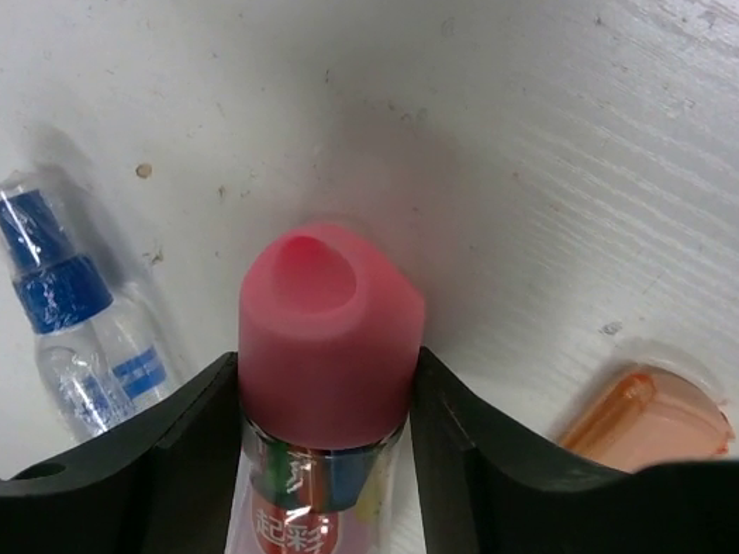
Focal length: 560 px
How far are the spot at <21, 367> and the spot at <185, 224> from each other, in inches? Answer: They're about 4.2 inches apart.
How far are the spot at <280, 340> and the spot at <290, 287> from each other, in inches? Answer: They're about 0.5 inches apart.
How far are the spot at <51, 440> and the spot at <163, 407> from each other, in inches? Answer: They're about 6.2 inches apart.
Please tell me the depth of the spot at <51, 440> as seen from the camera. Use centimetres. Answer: Its depth is about 21.9 centimetres.
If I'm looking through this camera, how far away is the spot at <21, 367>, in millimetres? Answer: Estimated at 204 millimetres.
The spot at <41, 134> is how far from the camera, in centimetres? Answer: Estimated at 15.6 centimetres.
